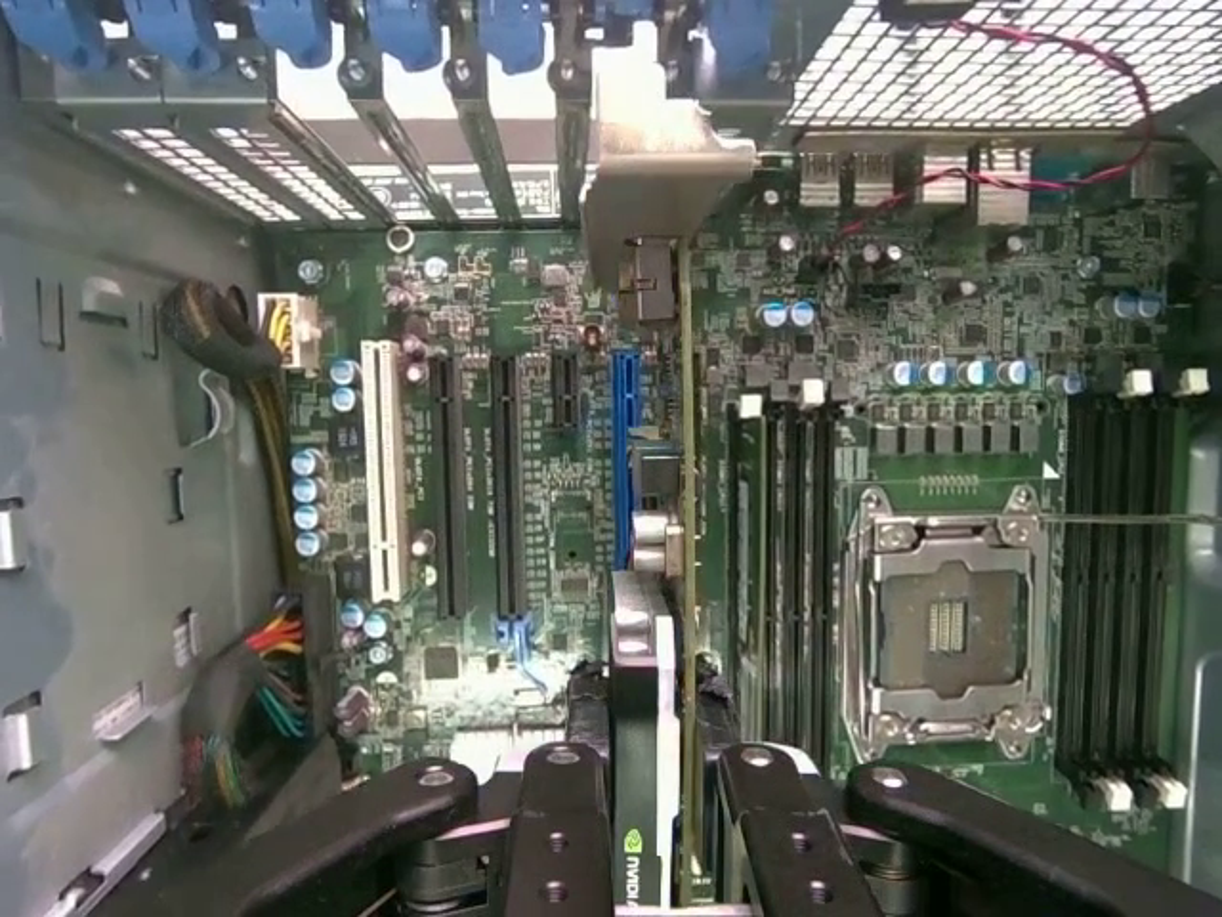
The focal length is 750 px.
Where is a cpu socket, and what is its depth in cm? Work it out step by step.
Pixel: (944, 593)
Opposite edges: (943, 515), (946, 739)
Size in pixels = √((946 − 943)² + (739 − 515)²) = 224 px
Real size ≈ 8.2 cm
Depth = focal length × real size ÷ size in pixels = 750 × 8.2 ÷ 224 = 27.5 cm
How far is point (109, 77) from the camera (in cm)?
14.1
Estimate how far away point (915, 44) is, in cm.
16.7
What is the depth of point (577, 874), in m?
0.078
